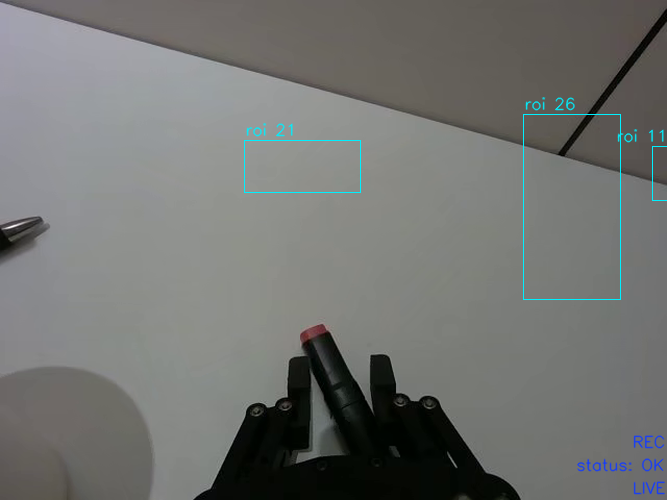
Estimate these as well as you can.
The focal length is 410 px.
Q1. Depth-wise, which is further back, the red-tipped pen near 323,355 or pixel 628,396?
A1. pixel 628,396

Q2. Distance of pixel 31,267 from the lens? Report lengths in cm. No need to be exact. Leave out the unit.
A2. 21

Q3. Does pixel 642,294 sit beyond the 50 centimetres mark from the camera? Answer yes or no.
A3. No

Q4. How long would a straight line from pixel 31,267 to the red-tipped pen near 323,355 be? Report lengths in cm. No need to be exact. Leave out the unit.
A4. 16

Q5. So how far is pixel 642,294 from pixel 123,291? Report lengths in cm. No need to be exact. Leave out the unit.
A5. 28

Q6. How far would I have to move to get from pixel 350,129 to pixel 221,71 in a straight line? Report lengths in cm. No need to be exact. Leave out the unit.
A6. 10

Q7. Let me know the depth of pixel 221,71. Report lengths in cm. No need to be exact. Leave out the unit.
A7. 29

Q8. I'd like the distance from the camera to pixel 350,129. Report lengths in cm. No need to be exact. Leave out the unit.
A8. 26

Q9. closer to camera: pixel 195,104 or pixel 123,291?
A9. pixel 123,291

